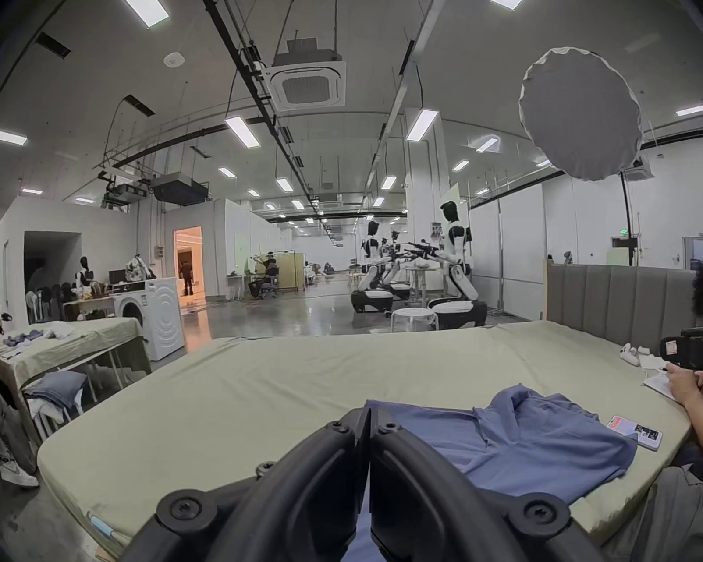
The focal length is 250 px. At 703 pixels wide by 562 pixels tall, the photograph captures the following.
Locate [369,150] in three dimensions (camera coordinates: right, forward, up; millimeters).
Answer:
(551, 7881, 4539)

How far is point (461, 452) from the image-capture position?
1.124ft

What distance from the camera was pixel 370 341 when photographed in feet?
3.655

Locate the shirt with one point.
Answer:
(515, 448)

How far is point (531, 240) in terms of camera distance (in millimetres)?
2592

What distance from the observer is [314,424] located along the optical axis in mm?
484

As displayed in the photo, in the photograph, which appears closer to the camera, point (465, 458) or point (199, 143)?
point (465, 458)

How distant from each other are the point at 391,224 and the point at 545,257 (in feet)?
21.155

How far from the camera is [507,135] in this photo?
21.668 ft

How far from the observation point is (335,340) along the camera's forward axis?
3.813ft

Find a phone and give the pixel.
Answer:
[630,427]

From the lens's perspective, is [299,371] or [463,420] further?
[299,371]

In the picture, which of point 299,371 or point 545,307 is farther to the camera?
point 545,307

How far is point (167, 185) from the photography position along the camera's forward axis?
5.162 metres

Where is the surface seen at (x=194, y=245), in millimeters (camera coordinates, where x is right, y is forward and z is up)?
(-4984, 6924, 1199)

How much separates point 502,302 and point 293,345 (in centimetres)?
343.3

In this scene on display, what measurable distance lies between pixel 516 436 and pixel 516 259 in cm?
333.7

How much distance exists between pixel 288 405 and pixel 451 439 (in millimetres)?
398

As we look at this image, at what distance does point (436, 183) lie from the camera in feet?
20.400
